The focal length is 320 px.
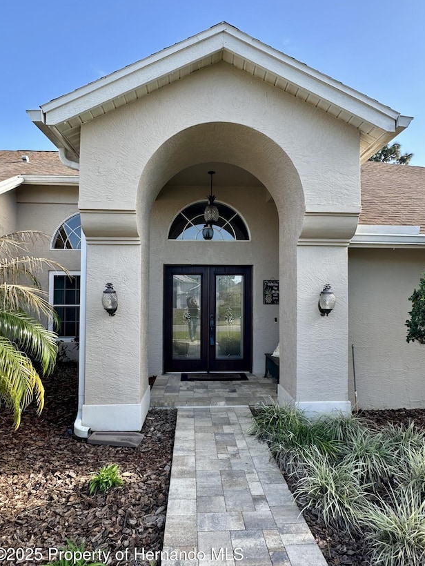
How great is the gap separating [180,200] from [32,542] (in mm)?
7206

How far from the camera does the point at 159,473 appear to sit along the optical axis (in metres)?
4.04

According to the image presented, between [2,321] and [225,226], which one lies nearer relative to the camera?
[2,321]

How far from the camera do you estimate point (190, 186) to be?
840 centimetres

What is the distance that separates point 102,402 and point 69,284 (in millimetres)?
5781

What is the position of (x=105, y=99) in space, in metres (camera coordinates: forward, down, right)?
(4.80, -2.73, -1.59)

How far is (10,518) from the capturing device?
3.23 metres

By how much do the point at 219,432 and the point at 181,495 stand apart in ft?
5.32

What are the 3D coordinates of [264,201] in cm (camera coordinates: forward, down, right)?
(853, -216, 139)

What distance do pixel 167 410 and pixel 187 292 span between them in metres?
3.33

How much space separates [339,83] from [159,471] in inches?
241

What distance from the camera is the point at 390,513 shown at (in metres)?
2.94

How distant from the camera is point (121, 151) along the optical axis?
507 centimetres

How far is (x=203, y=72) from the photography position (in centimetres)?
511

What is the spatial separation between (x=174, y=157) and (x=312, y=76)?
253cm

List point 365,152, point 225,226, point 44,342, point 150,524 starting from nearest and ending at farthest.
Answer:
point 150,524, point 44,342, point 365,152, point 225,226

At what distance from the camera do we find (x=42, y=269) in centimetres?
963

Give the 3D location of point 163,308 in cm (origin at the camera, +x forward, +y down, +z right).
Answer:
(836, 66, -129)

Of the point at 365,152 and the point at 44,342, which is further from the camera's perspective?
the point at 365,152

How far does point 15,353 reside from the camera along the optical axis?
3.93 meters

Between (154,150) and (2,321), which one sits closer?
(2,321)

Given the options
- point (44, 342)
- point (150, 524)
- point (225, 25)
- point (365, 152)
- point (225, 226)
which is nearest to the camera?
point (150, 524)

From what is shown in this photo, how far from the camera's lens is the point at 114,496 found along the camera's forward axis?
3.54 metres
